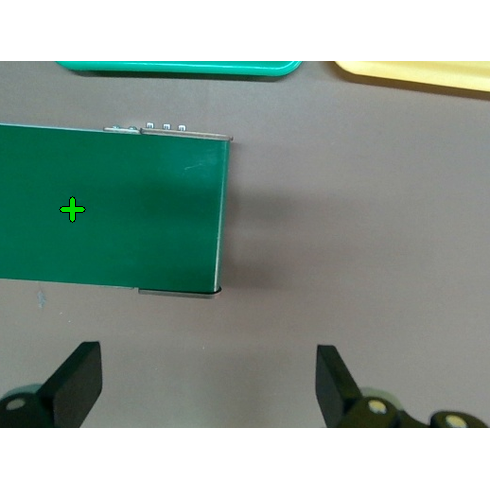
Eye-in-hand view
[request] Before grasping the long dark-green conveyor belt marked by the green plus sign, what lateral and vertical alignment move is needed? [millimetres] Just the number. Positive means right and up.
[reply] -140, 49
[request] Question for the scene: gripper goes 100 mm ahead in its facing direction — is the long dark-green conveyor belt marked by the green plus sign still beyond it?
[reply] Yes.
